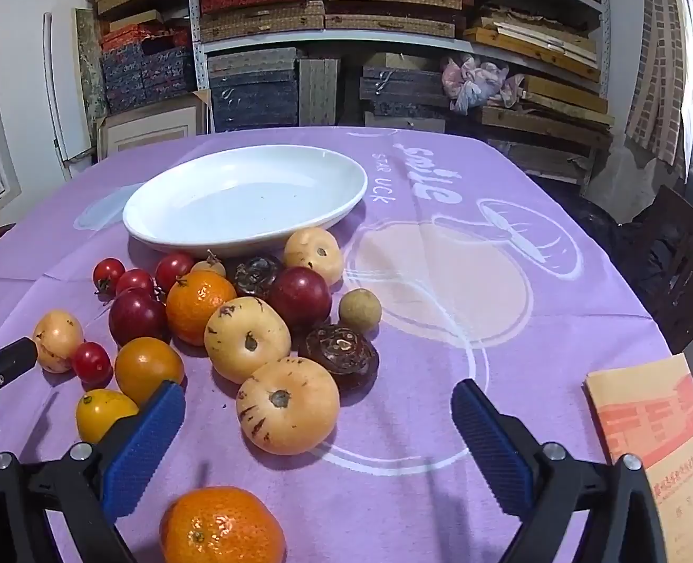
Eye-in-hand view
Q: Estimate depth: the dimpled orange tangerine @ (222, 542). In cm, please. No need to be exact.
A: 7 cm
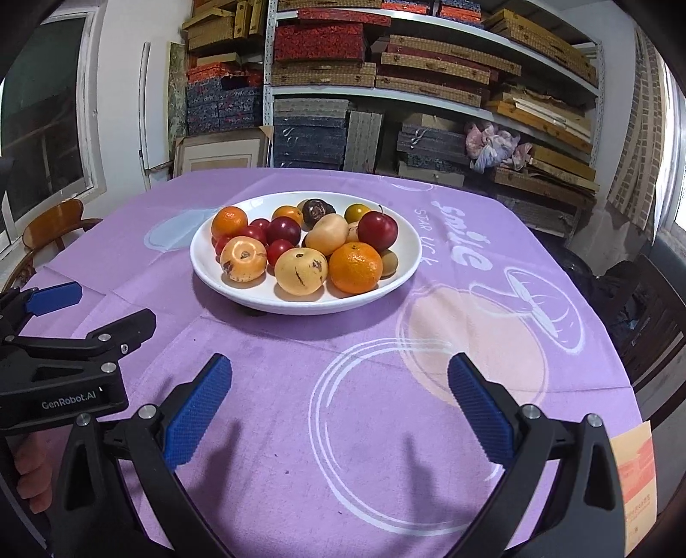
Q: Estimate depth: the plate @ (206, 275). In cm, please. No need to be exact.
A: 21 cm
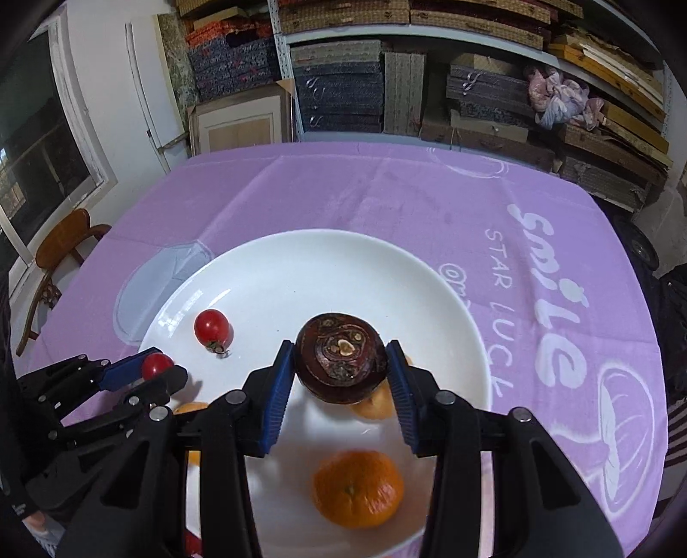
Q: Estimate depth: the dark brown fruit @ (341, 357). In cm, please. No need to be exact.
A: 11 cm
